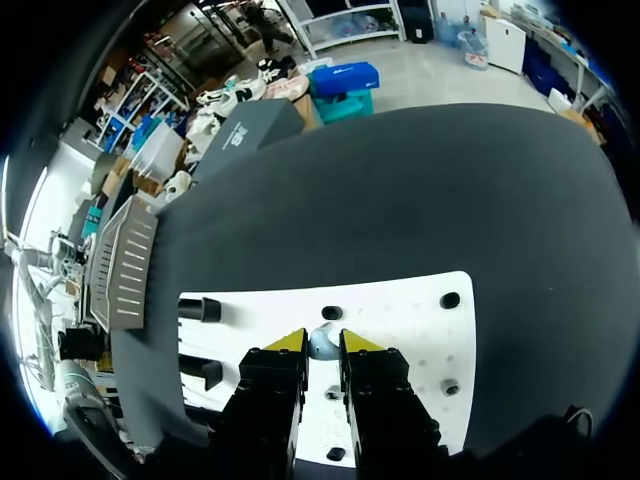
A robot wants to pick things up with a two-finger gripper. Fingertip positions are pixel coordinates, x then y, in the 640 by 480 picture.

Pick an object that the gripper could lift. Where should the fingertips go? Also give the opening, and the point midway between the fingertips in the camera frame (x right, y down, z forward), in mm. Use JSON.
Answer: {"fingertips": [[190, 343], [232, 398]], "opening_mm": 78, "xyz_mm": [-116, 118, 163]}

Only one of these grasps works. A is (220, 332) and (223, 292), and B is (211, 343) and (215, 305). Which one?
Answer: A

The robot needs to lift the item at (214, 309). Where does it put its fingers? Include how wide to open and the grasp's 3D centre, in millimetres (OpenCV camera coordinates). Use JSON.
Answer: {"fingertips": [[216, 331], [222, 292]], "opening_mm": 39, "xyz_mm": [-98, 57, 174]}

